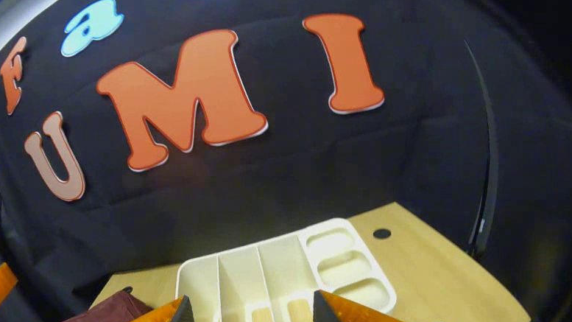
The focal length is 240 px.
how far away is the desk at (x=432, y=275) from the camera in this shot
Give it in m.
0.394 metres
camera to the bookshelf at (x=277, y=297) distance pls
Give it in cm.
43.9 centimetres
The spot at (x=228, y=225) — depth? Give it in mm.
620 millimetres
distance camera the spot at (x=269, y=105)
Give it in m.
0.515 metres
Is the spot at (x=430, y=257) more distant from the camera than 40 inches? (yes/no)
no
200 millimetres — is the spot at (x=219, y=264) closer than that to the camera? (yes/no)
no
